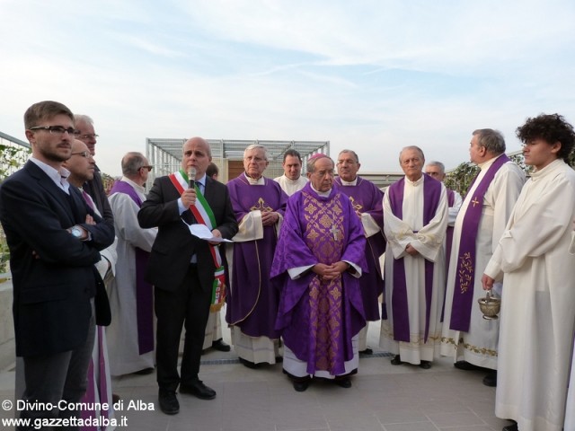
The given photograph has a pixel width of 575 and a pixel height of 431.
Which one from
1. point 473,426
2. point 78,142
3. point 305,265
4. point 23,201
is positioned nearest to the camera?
point 23,201

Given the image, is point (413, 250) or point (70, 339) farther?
point (413, 250)

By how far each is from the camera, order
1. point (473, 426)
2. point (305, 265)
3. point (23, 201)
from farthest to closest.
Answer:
point (305, 265) → point (473, 426) → point (23, 201)

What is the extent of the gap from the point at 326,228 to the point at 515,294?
1554mm

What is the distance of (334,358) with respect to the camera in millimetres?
3781

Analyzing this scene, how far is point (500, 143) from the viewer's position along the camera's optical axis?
13.8 feet

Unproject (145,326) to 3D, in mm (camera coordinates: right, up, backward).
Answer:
(-1328, -1041, -4160)

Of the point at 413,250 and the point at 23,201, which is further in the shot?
the point at 413,250

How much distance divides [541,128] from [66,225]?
9.87 ft

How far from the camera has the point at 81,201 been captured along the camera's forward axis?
7.77 feet

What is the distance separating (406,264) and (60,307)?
10.8 ft

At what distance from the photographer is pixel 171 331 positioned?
11.1ft

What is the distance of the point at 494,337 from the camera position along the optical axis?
4.03 m

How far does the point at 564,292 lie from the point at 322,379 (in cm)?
214

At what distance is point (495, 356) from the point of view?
13.1ft

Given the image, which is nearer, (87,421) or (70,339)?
(70,339)

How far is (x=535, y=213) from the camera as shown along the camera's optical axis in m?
2.88

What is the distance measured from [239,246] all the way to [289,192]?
1143mm

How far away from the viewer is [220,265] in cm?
362

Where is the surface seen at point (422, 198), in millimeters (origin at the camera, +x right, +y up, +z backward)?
(1384, 170, -4539)

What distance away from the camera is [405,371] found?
169 inches

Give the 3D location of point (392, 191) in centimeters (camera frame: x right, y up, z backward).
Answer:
(111, 25, -469)

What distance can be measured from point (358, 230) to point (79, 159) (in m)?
2.39
